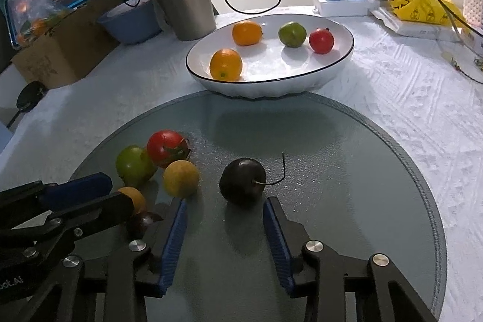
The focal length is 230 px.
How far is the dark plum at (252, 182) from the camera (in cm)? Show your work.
True span ≈ 2.6 cm
Opposite edges: (250, 158), (254, 203)
Apparent span = √((254 - 250)² + (203 - 158)²) = 45 px
Depth = focal length · true span / apparent span = 230 · 2.6 / 45 = 13.3 cm
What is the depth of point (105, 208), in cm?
11.6
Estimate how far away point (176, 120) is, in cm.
21.3
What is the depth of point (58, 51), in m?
0.327
